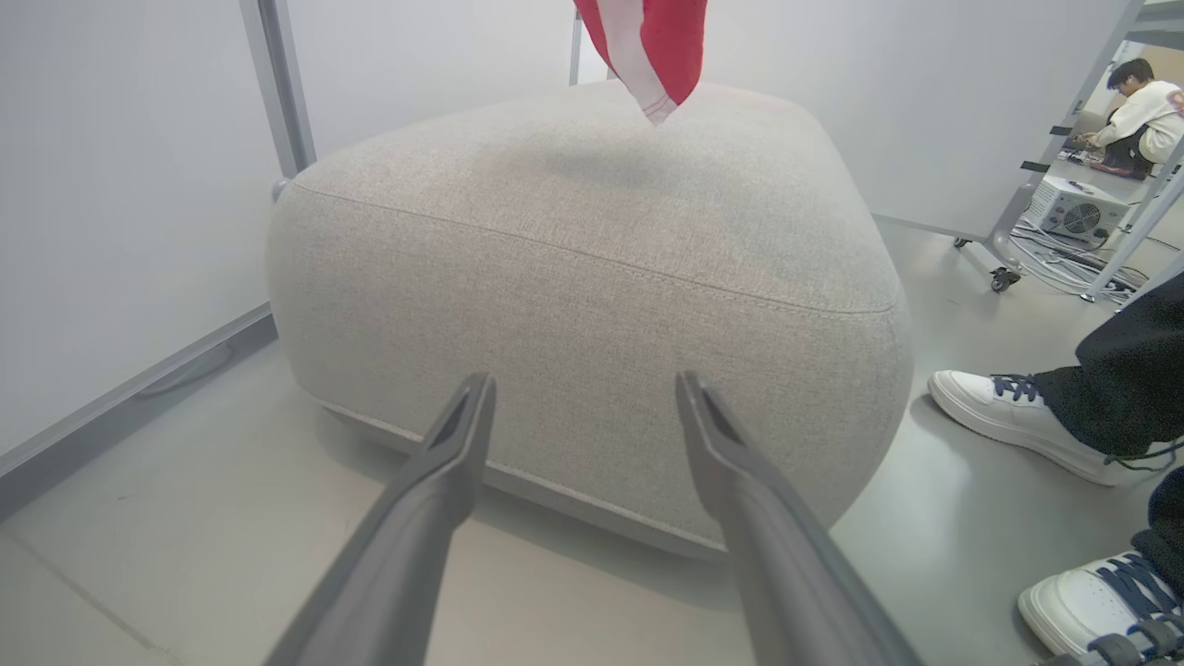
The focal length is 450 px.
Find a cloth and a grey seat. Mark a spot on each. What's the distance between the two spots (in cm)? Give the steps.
Cloth: at (643, 30), depth ≈ 32.4 cm
Grey seat: at (557, 246), depth ≈ 31.4 cm
Gap in the image plane ≈ 17.3 cm
Depth gap = 32.4 - 31.4 = 1.0 cm
Distance = √(gap in the image plane² + depth gap²) = √(17.3² + 1.0²) = 17.3 cm
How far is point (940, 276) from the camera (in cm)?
117.9
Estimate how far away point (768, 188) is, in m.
0.373
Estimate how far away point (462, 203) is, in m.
0.339
